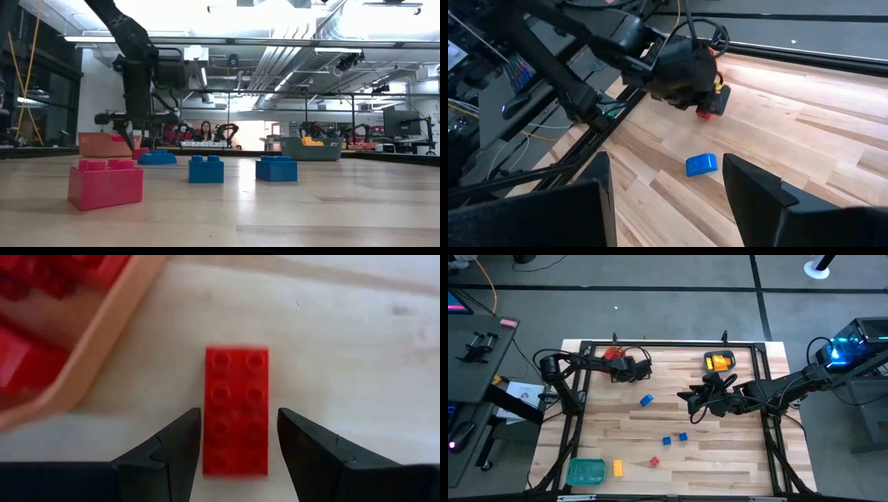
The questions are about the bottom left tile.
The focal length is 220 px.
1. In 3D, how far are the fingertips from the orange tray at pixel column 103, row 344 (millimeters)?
About 78 mm from the orange tray at pixel column 103, row 344.
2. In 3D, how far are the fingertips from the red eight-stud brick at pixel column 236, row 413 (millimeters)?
About 6 mm from the red eight-stud brick at pixel column 236, row 413.
